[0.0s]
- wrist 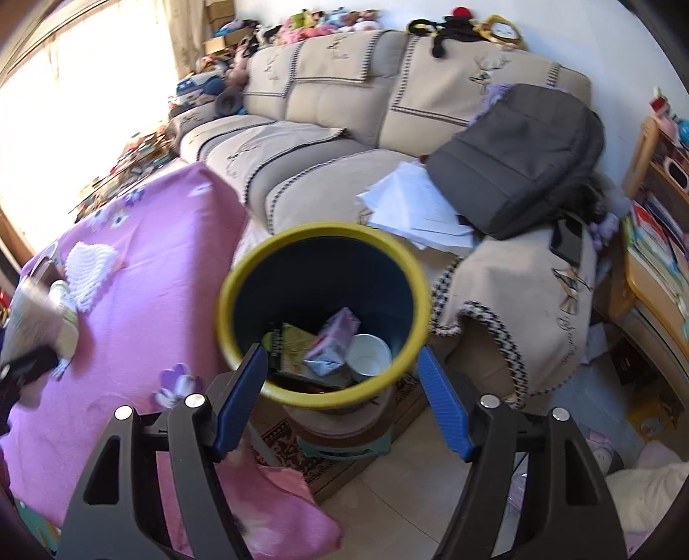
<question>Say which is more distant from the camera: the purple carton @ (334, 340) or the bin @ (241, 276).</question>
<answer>purple carton</answer>
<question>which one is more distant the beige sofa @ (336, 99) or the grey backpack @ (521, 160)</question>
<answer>beige sofa</answer>
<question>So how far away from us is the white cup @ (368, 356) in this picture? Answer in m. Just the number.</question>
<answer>0.399</answer>
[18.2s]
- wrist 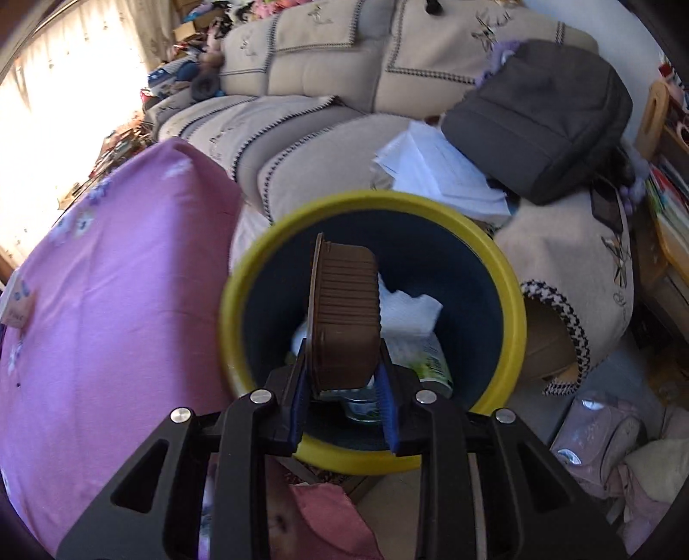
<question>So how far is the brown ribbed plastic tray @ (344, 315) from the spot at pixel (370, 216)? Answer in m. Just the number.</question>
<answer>0.158</answer>
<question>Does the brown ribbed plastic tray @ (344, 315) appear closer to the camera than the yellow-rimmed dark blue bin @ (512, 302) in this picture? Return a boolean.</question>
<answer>true</answer>
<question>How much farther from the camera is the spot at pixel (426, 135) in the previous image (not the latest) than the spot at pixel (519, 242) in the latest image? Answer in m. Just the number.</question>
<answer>0.525</answer>
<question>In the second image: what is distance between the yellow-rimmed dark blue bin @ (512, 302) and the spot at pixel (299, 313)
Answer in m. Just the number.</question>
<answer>0.214</answer>
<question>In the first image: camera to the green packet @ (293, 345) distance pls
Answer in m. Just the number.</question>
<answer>0.369</answer>
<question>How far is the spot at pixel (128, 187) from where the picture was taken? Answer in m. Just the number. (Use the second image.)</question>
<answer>0.242</answer>
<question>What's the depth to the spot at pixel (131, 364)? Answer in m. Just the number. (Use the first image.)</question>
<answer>0.180</answer>
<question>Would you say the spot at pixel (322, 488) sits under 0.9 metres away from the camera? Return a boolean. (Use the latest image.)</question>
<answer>true</answer>
